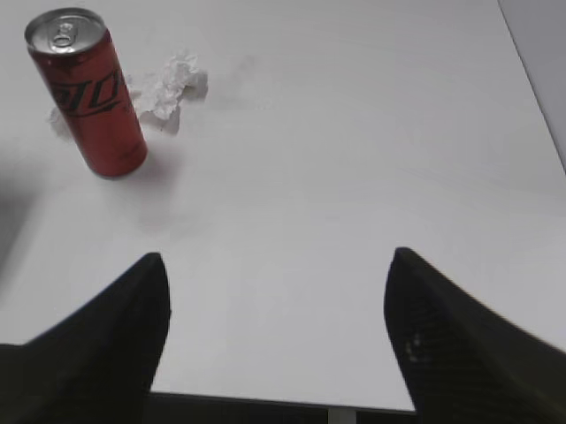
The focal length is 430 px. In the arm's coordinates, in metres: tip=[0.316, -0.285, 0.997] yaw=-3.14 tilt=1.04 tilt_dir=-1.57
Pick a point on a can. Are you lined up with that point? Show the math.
Can: at (72, 50)
Where the gripper would land if lowered vertically: (276, 415)
Error right in the image ≈ -0.137 m
Error up in the image ≈ 0.202 m
Image right, in the arm's axes = (cos(yaw), sin(yaw)) = (cos(-3.14), sin(-3.14)) = (-1.000, -0.002)
Image up, in the arm's axes = (-sin(yaw), cos(yaw)) = (0.002, -1.000)
Move = error right * image right + error up * image up = -0.137 * (-1.000, -0.002) + 0.202 * (0.002, -1.000) = (0.137, -0.202) m
Goal = tip + move = (0.316, -0.285) + (0.137, -0.202) = (0.453, -0.487) m
Distance to move = sqrt(0.137^2 + (-0.202)^2) = 0.244 m
Lined up (within 0.02 m)? 0.244 >= 0.02, so no
